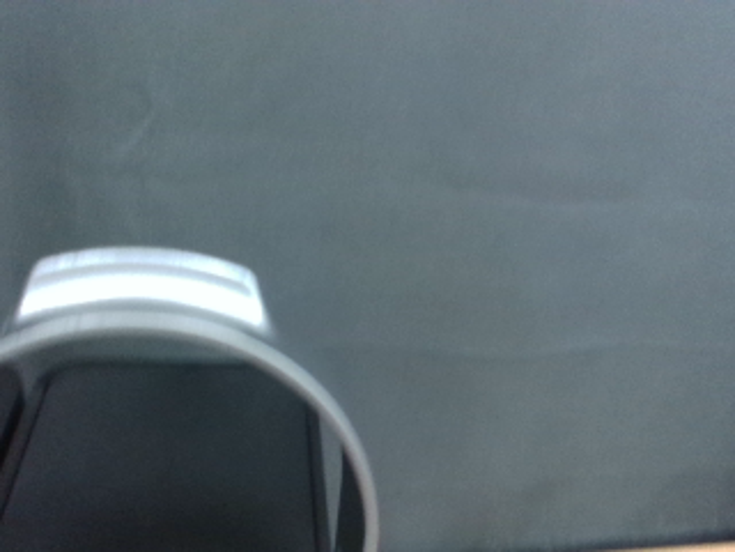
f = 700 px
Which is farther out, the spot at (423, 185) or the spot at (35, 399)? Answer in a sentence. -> Comparing the spot at (423, 185) with the spot at (35, 399), the object at greater depth is the spot at (423, 185).
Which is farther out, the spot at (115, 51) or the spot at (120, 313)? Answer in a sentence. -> Comparing the spot at (115, 51) with the spot at (120, 313), the object at greater depth is the spot at (115, 51).
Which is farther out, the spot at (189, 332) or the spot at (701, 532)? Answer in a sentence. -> Comparing the spot at (189, 332) with the spot at (701, 532), the object at greater depth is the spot at (701, 532).
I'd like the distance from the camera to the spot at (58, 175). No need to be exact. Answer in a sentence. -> The picture puts the spot at (58, 175) at a depth of 16 inches.
